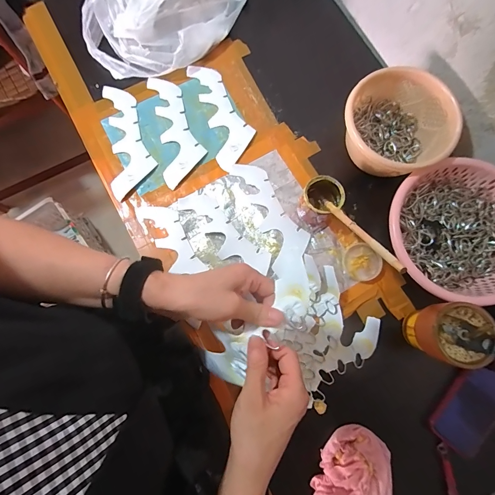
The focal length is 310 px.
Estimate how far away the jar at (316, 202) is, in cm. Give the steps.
Endpoints: (339, 182), (299, 225)
Real size: about 9.7 cm
Apparent size = sqrt((339 - 299)^2 + (225 - 182)^2) = 59 px
Distance from the camera = focal length * real size / apparent size = 310 * 9.7 / 59 = 51.0 cm
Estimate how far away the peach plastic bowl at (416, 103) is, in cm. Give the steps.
Endpoints: (344, 121), (463, 121)
Real size: about 19.4 cm
Apparent size = 463 - 344 = 119 px
Distance from the camera = focal length * real size / apparent size = 310 * 19.4 / 119 = 50.5 cm
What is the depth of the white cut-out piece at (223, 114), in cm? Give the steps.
Endpoints: (191, 65), (228, 172)
Real size: about 21.1 cm
Apparent size = sqrt((228 - 191)^2 + (172 - 65)^2) = 113 px
Distance from the camera = focal length * real size / apparent size = 310 * 21.1 / 113 = 57.9 cm
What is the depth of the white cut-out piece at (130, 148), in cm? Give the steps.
Endpoints: (111, 86), (121, 202)
Real size: about 21.1 cm
Apparent size = sqrt((121 - 111)^2 + (202 - 86)^2) = 116 px
Distance from the camera = focal length * real size / apparent size = 310 * 21.1 / 116 = 56.4 cm
